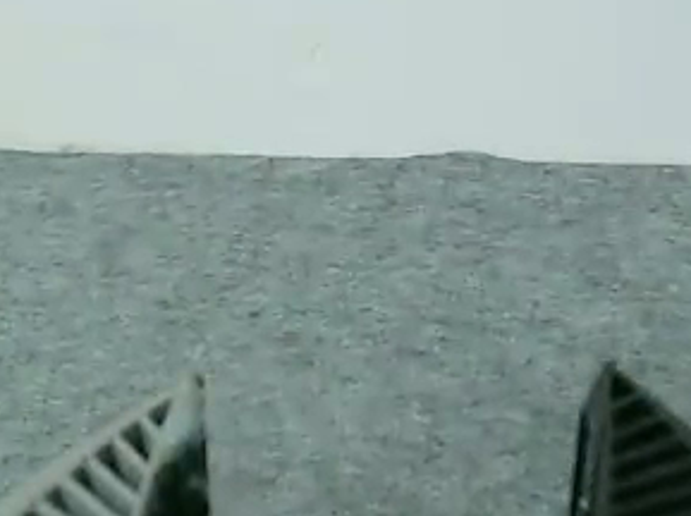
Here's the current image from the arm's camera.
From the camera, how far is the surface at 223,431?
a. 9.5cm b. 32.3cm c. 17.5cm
b
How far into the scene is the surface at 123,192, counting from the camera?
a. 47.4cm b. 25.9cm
a
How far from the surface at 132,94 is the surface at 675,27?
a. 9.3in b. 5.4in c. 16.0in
a
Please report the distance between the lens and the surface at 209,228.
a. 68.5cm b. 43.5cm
b
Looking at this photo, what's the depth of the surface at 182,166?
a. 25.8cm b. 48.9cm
b
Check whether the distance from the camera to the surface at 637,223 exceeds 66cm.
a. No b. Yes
a
